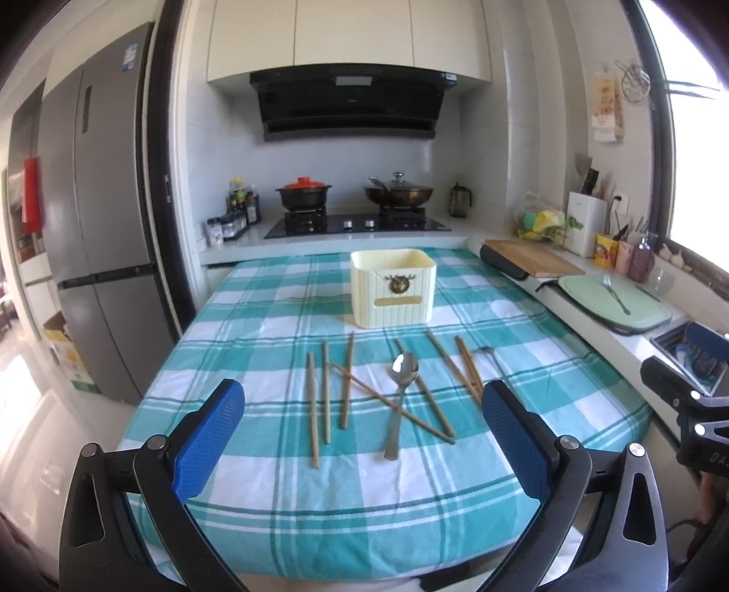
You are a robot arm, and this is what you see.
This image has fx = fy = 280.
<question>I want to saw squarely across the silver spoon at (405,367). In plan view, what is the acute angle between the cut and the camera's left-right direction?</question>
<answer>roughly 7°</answer>
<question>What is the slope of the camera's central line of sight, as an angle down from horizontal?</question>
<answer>roughly 26°</answer>
